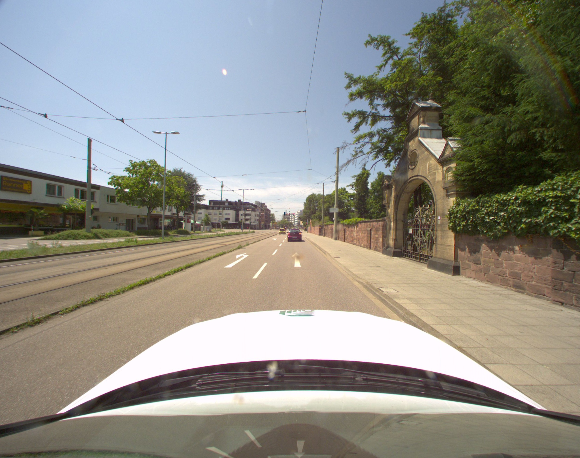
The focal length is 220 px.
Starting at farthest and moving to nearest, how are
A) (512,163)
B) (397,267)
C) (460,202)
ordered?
(397,267), (460,202), (512,163)

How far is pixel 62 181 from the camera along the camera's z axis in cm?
2659

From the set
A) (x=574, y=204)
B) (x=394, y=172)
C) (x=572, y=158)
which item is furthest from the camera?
(x=394, y=172)

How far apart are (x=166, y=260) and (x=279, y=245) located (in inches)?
385

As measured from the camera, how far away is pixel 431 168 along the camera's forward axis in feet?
25.8

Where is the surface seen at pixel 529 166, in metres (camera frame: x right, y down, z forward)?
(5.11, -1.31, 4.71)

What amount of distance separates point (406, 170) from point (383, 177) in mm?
1667

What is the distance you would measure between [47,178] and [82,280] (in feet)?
98.2

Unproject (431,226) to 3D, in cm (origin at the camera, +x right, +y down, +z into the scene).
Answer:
(534, -6, 844)

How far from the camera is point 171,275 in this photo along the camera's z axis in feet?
23.9

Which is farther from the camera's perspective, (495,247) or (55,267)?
(55,267)

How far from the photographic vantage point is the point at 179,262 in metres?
9.50

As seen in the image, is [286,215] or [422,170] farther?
[286,215]

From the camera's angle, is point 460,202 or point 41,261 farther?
point 41,261

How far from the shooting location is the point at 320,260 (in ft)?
33.1

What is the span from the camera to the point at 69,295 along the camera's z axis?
4876 mm

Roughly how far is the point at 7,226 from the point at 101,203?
9687mm

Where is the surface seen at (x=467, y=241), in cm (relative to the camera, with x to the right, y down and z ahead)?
(504, 41, 630)

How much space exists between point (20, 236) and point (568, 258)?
38.7 meters

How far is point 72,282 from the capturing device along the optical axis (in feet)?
19.7

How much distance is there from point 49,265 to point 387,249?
14494 mm

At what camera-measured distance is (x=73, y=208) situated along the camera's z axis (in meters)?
25.4

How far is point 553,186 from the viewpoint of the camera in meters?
3.94
